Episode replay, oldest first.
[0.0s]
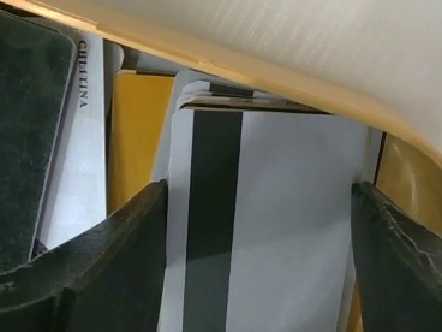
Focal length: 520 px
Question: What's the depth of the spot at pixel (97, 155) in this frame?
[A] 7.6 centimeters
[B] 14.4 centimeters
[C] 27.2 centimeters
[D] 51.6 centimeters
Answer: B

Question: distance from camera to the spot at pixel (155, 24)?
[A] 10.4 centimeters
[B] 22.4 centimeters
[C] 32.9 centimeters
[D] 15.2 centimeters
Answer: D

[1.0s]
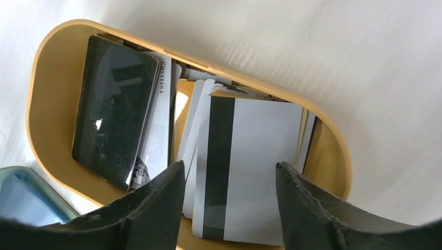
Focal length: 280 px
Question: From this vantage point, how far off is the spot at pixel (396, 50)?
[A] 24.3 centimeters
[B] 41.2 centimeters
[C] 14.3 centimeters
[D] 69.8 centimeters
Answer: C

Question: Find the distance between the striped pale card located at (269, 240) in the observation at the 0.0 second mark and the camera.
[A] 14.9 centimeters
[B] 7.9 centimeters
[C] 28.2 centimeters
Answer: A

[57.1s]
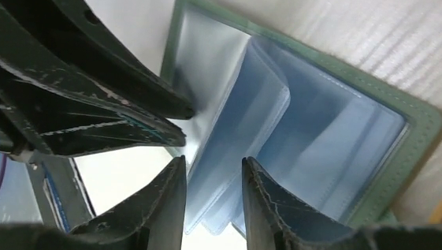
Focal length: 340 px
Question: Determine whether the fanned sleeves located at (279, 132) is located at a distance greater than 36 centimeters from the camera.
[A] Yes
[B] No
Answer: B

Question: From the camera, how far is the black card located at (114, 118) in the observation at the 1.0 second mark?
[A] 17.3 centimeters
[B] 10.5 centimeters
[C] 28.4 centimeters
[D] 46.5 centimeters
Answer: A

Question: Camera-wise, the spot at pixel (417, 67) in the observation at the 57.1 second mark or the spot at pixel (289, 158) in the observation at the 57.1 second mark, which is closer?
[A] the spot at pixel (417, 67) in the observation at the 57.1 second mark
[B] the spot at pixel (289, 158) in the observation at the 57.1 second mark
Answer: A

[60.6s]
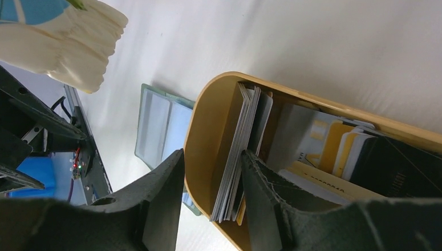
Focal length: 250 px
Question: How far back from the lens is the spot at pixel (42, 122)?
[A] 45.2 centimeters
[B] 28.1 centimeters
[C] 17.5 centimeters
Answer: B

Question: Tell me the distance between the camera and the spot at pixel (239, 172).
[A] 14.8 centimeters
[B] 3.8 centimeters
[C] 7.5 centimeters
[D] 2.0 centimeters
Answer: A

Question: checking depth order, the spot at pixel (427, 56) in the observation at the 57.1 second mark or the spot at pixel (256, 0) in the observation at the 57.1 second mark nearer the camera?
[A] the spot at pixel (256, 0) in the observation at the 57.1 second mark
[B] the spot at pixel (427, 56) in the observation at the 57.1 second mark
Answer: B

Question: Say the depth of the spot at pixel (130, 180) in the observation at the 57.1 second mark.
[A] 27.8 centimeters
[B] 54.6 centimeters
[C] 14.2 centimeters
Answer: A

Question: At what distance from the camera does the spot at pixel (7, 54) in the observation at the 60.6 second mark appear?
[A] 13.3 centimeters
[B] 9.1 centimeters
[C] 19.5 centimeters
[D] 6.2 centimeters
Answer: A

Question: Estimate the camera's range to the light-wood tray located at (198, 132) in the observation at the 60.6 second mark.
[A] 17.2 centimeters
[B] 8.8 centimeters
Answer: A

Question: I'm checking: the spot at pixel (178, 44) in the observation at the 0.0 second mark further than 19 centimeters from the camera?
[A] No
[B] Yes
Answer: A

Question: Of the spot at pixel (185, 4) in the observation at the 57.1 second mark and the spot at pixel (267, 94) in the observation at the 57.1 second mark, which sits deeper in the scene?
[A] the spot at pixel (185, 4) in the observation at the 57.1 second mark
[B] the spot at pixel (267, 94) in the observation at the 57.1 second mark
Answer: A

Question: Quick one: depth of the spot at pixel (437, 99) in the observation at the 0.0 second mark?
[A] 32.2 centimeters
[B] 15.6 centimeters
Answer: B

